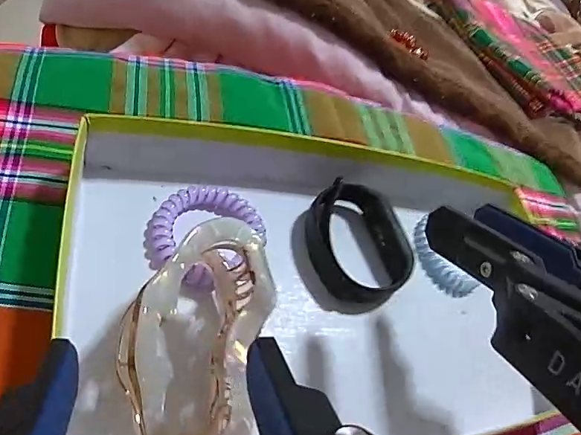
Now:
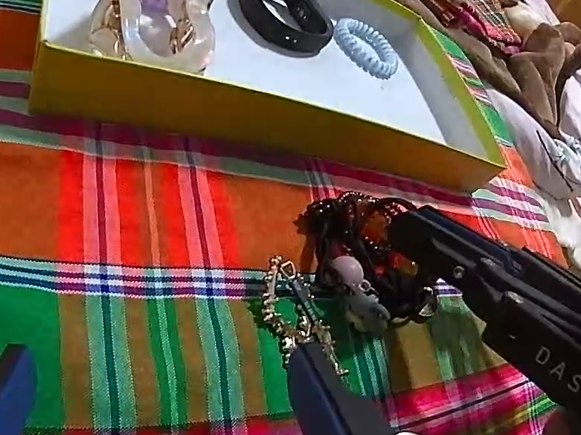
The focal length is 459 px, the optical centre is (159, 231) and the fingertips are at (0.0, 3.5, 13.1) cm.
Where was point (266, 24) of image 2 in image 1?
[334, 276]
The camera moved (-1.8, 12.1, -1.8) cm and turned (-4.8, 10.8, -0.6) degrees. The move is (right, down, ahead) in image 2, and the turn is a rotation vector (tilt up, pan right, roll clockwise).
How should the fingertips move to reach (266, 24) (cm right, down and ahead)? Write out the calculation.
Same point in image 1: (334, 276)
Lens distortion: too large to triangulate
Estimated depth ≈ 23.2 cm
Right of the camera ≈ 6.0 cm
Down from the camera ≈ -11.6 cm
From the fingertips = (right, down, depth) - fingertips = (6.0, -11.6, 23.2) - (0.0, 3.5, 13.1) = (6.0, -15.1, 10.1) cm
Would the fingertips close on that exact spot? no
